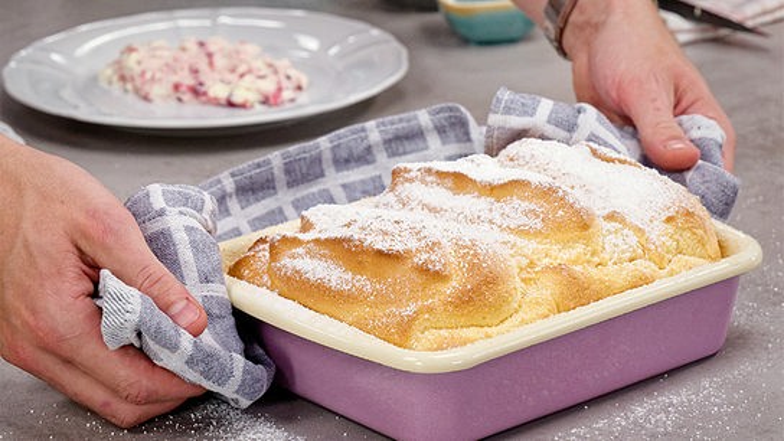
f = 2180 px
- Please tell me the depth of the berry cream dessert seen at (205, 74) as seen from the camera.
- 146.1 centimeters.
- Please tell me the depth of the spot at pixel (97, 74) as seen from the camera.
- 156.5 centimeters.
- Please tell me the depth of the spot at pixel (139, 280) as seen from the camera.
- 98.1 centimeters.
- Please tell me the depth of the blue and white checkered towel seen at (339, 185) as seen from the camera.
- 120.9 centimeters.
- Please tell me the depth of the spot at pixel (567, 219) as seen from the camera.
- 101.7 centimeters.
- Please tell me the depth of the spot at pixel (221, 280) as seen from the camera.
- 101.4 centimeters.
